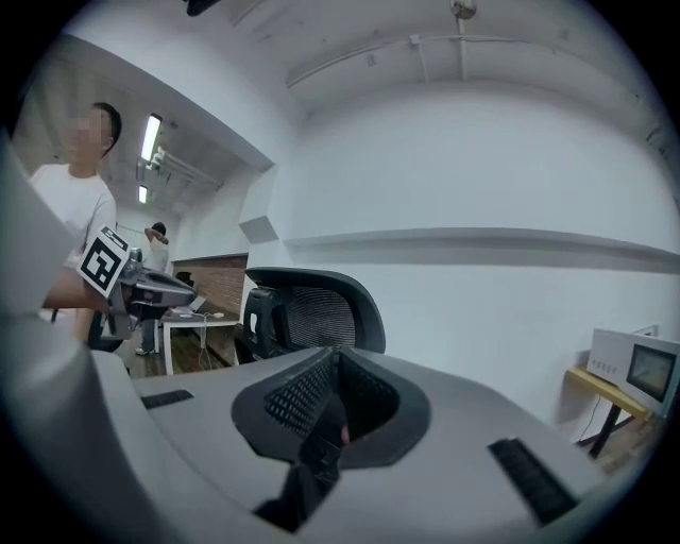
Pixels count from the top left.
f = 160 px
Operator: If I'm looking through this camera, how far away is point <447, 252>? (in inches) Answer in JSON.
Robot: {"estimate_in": 32.8}
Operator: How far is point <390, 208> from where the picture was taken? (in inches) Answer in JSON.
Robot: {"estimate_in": 34.2}
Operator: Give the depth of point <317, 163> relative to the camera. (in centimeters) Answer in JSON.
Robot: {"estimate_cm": 121.0}
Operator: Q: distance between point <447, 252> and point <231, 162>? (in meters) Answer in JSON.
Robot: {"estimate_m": 3.515}
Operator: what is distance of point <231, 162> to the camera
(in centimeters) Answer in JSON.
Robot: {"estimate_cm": 227.0}
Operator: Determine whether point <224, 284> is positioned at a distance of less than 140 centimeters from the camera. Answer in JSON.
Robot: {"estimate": false}
